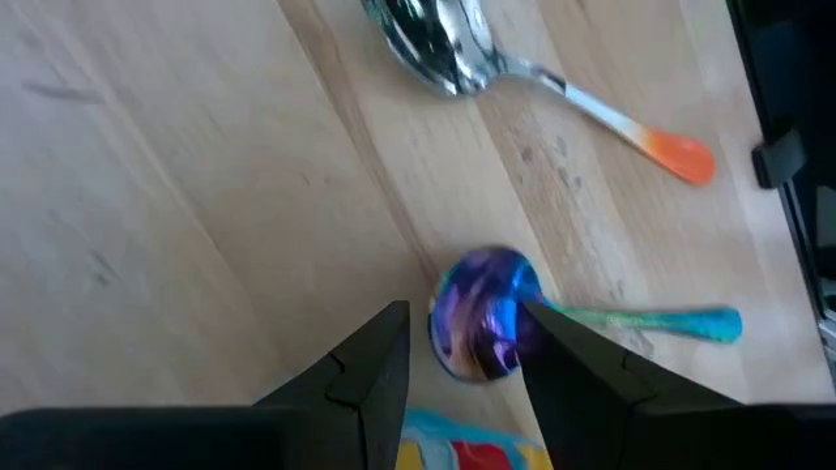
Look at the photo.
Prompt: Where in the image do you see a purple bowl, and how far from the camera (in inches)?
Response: 482,311, 4.7 inches

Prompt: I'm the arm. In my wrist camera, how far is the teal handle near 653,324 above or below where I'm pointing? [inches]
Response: 2.1 down

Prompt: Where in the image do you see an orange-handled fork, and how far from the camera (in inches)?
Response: Not found

